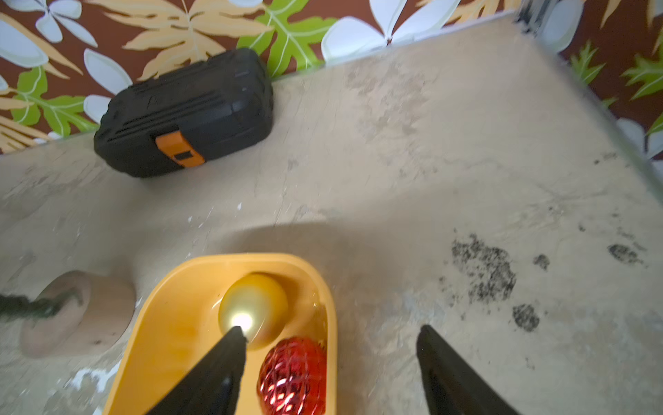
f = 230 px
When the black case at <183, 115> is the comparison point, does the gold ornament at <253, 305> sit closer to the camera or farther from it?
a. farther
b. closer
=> b. closer
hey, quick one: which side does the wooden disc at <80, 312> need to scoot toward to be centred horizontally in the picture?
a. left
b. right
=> b. right
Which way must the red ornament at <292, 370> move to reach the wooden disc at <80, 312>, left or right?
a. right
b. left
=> b. left
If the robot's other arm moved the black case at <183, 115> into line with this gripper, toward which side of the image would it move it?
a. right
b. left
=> a. right
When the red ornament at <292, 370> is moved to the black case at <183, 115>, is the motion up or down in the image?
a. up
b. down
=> a. up
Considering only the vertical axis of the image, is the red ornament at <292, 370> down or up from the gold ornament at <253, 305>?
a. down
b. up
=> a. down
